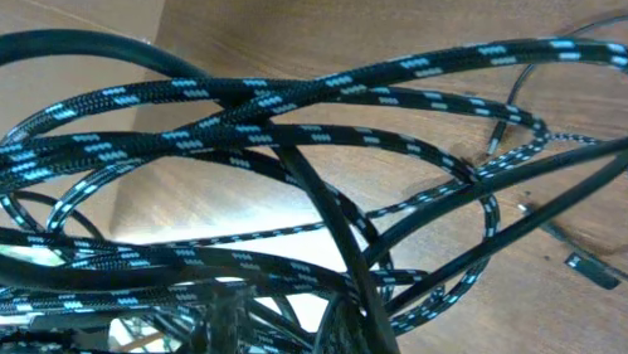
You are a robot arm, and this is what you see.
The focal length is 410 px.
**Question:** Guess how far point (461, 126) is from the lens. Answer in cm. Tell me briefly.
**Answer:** Along the camera's viewing axis, point (461, 126) is 39.4 cm out.

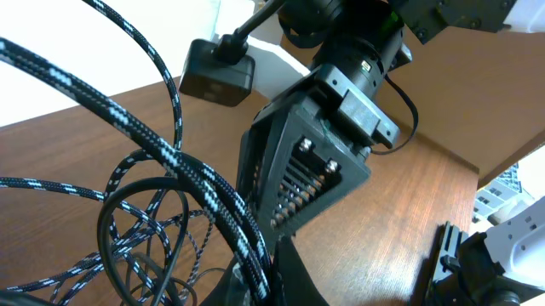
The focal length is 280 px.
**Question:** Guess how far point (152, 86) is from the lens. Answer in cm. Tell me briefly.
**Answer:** Along the camera's viewing axis, point (152, 86) is 69.9 cm out.

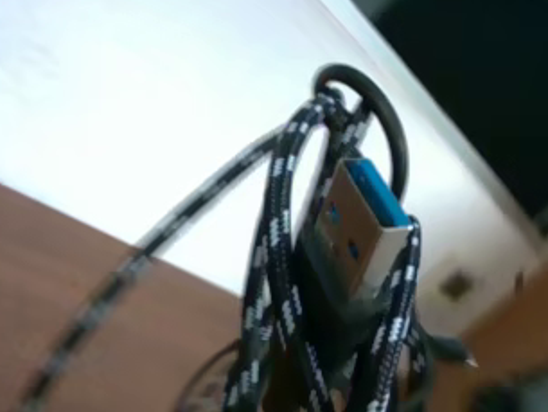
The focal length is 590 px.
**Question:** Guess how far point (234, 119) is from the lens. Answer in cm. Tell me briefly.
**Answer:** Along the camera's viewing axis, point (234, 119) is 67.9 cm out.

